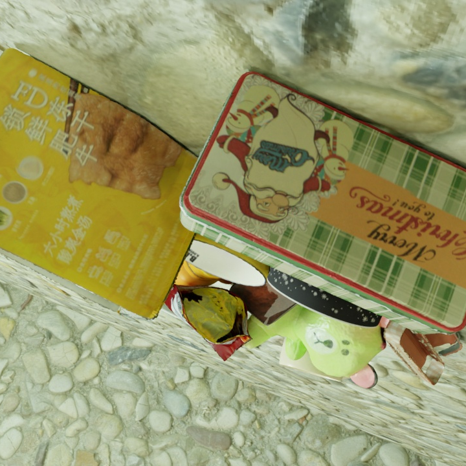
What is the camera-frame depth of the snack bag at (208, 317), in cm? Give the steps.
Edges: (174, 284), (241, 347)
True span parallel to the image plane ≈ 12.4 cm
Span in pixels = √((241 − 174)² + (347 − 284)²) = 92 px
Focal length ≈ 590 px
Depth = focal length × true span ÷ span in pixels = 590 × 12.4 ÷ 92 = 79.5 cm
